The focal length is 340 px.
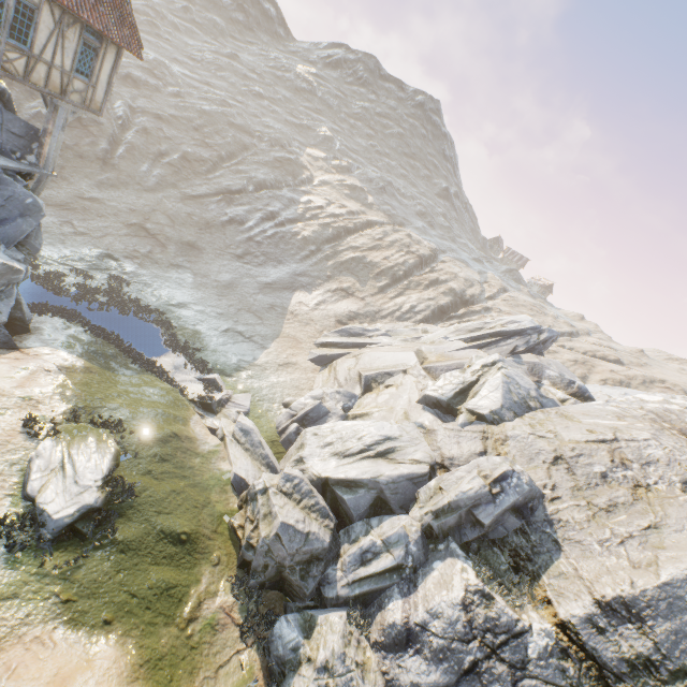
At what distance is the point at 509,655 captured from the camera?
8984mm

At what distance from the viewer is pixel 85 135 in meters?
30.8

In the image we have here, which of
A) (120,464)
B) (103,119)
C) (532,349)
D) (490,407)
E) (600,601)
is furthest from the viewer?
(103,119)

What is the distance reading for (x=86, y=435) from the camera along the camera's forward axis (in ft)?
37.3

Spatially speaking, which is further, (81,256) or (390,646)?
(81,256)

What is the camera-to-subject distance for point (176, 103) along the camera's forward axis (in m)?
42.5

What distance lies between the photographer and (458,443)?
1539 cm

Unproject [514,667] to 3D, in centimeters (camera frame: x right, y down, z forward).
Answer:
(440, 832, 883)

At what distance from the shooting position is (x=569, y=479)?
12.7 metres

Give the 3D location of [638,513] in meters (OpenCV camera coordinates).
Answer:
(9.43, 5.44, 10.99)

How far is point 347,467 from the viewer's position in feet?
46.5

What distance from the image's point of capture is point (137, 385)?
51.4ft

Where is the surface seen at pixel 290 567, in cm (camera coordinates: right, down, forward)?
(-169, 713, 1095)

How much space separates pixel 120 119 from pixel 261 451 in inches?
1501

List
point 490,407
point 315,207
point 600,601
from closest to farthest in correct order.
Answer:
point 600,601, point 490,407, point 315,207

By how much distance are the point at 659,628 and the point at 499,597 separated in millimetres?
3655

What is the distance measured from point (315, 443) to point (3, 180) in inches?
652

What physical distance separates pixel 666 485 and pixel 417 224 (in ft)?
179

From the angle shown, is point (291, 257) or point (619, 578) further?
point (291, 257)

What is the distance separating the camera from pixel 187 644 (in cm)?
863

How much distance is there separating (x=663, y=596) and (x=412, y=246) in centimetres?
4234

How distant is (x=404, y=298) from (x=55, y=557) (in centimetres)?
3287

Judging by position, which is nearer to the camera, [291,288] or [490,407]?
[490,407]
